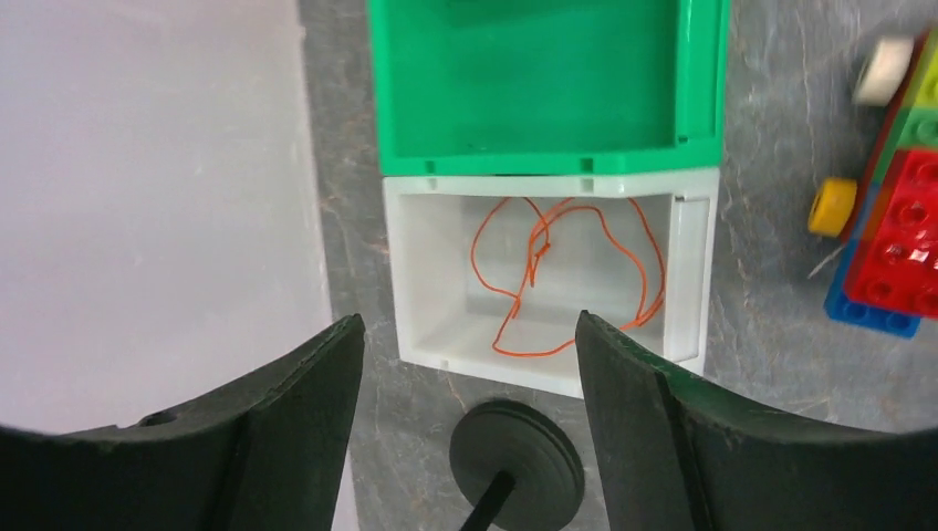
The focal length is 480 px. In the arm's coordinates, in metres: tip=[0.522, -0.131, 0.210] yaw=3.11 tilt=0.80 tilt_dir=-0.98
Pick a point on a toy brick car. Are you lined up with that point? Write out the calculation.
Toy brick car: pixel (877, 212)
Going straight down, the gripper lands at: (623, 234)
Error right in the picture ~ 0.116 m
Error up in the picture ~ 0.028 m
Picture right, in the arm's axes = (cos(yaw), sin(yaw)) = (cos(3.11), sin(3.11)) = (-1.000, 0.032)
Picture up, in the arm's axes = (-sin(yaw), cos(yaw)) = (-0.032, -1.000)
Move = error right * picture right + error up * picture up = 0.116 * (-1.000, 0.032) + 0.028 * (-0.032, -1.000) = (-0.117, -0.024) m
Goal = tip + move = (0.522, -0.131) + (-0.117, -0.024) = (0.405, -0.155) m
Length of the move = sqrt((-0.117)**2 + (-0.024)**2) = 0.119 m
Lined up (within 0.02 m)? 0.119 >= 0.02, so no
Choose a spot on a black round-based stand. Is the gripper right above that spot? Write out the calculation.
Black round-based stand: pixel (516, 465)
Going straight down, the gripper lands at: (623, 234)
Error right in the picture ~ -0.066 m
Error up in the picture ~ -0.187 m
Picture right, in the arm's axes = (cos(yaw), sin(yaw)) = (cos(3.11), sin(3.11)) = (-1.000, 0.032)
Picture up, in the arm's axes = (-sin(yaw), cos(yaw)) = (-0.032, -1.000)
Move = error right * picture right + error up * picture up = -0.066 * (-1.000, 0.032) + (-0.187) * (-0.032, -1.000) = (0.072, 0.185) m
Goal = tip + move = (0.522, -0.131) + (0.072, 0.185) = (0.594, 0.054) m
Length of the move = sqrt(0.072**2 + 0.185**2) = 0.199 m
Lined up (within 0.02 m)? 0.199 >= 0.02, so no
